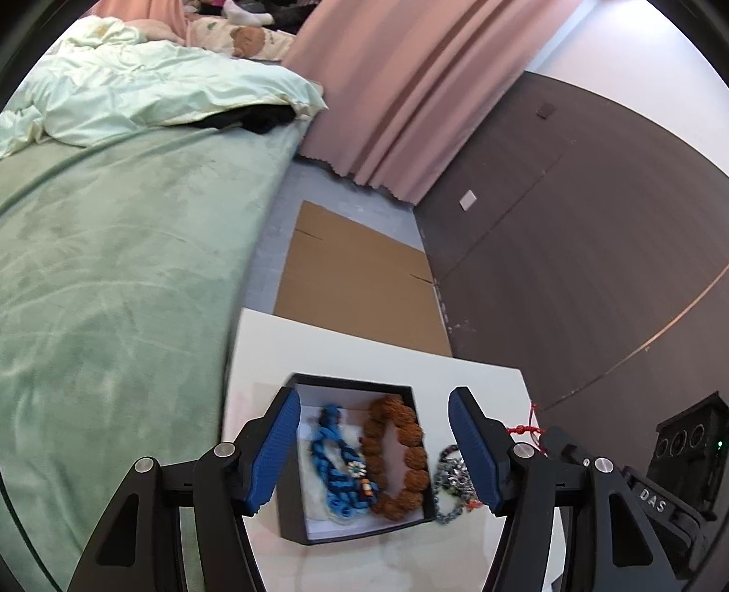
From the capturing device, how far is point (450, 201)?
144.4 centimetres

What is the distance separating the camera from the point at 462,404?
0.320ft

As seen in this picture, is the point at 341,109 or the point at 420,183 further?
the point at 420,183

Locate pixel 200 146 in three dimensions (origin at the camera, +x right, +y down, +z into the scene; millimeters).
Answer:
(-286, -265, 408)

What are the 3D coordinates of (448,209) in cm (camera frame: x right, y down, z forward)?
(43.4, -45.8, 144.8)

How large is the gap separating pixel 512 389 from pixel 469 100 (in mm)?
1438

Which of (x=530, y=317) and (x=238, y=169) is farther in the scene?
(x=530, y=317)

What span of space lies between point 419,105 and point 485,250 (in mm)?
815

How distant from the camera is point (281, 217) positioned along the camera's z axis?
3.680 ft

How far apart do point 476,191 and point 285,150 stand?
1013 millimetres

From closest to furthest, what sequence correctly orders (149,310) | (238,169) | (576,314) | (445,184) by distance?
(149,310), (238,169), (576,314), (445,184)

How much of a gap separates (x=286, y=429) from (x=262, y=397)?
144mm

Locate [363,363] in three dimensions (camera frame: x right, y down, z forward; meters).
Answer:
(-0.002, 0.071, 0.302)

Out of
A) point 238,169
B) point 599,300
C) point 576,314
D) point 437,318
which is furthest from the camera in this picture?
point 437,318

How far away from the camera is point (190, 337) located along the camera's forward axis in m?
0.22

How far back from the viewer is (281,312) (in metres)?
0.85

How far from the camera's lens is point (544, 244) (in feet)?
2.80

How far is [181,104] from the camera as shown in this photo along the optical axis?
0.38m

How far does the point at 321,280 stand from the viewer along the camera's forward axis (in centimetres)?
101.9

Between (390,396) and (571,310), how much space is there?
74.3 centimetres

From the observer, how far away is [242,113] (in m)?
0.48

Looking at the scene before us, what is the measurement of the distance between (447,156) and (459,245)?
1.918 ft

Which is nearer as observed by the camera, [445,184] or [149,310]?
[149,310]
